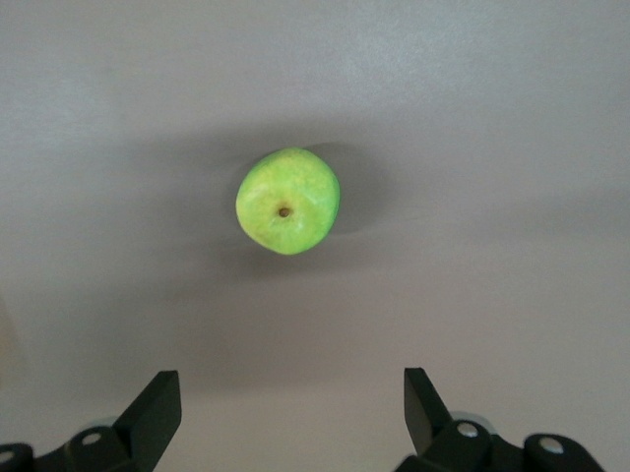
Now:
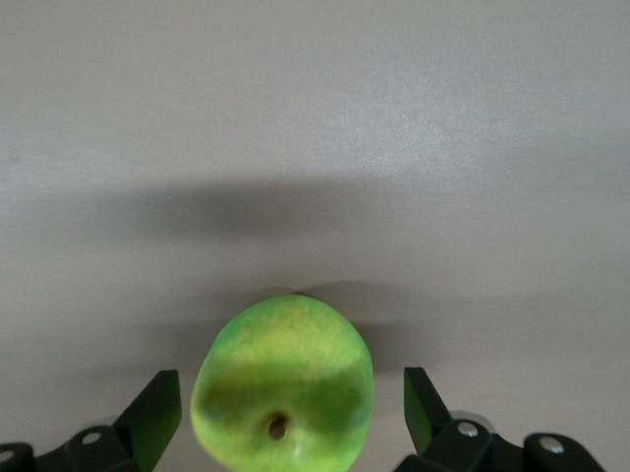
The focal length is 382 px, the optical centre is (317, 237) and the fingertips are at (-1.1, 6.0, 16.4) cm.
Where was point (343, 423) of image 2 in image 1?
[321, 211]
